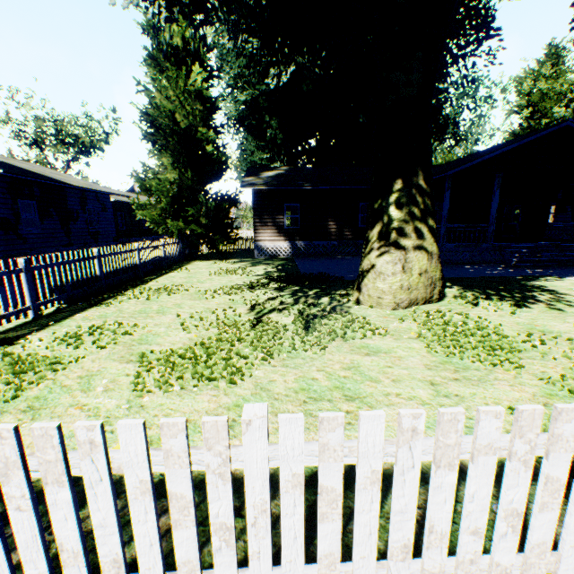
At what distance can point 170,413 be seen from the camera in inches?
136

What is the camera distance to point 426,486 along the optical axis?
2436mm

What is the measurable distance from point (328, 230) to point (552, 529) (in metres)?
18.6

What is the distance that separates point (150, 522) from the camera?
1451 millimetres

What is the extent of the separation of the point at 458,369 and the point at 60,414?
17.8ft

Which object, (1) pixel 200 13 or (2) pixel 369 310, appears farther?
(1) pixel 200 13

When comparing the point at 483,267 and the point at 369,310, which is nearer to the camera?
the point at 369,310

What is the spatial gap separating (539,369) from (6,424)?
5929mm

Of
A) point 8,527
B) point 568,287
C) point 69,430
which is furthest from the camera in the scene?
point 568,287

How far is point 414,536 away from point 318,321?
4.60m

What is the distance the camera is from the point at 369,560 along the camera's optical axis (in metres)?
1.55

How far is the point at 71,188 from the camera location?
17281mm

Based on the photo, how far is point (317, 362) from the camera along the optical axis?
464 centimetres

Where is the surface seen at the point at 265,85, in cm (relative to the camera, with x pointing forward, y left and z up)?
(3844, 282, 2697)

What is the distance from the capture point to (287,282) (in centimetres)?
1094

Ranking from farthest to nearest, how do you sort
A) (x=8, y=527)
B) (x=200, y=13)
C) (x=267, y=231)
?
(x=267, y=231) > (x=200, y=13) > (x=8, y=527)

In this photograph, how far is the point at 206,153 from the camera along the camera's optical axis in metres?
16.9

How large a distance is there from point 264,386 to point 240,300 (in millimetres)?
4750

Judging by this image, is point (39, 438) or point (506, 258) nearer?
point (39, 438)

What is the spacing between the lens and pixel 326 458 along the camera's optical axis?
1.41 m

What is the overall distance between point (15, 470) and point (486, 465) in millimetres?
2298

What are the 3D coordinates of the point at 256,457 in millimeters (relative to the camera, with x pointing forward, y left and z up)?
(1394, 146, -830)

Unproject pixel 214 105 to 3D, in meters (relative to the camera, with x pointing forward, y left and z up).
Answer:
(17.39, 4.37, 11.01)
